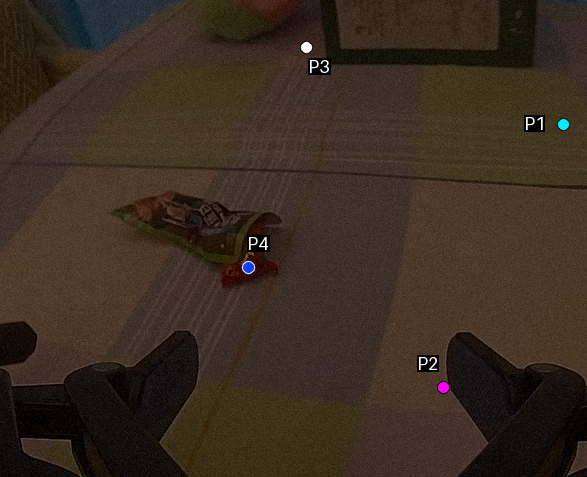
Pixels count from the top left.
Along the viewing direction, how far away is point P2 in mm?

239 mm.

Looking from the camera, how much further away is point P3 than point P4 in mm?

233 mm.

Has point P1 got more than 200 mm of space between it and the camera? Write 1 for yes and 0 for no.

1

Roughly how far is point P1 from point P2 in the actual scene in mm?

252 mm.

